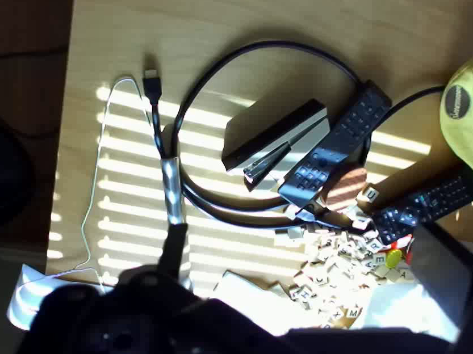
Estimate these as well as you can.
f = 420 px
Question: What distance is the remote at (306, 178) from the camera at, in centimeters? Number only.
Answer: 53.5

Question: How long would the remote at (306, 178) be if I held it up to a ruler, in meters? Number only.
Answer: 0.177

